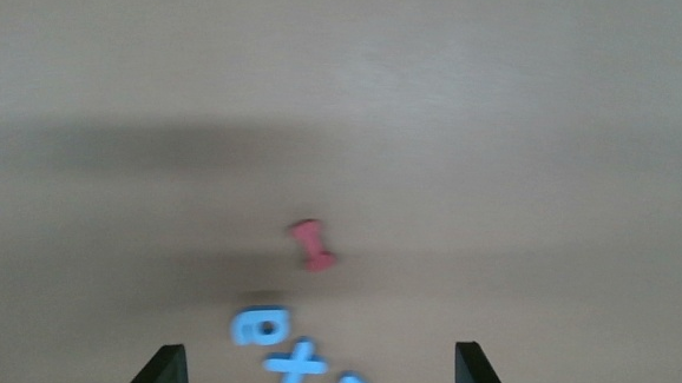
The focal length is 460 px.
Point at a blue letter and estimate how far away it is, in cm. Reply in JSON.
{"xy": [258, 324], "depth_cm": 29.2}
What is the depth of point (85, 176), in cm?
27.3
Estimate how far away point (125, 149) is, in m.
0.273
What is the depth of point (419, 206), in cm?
29.4
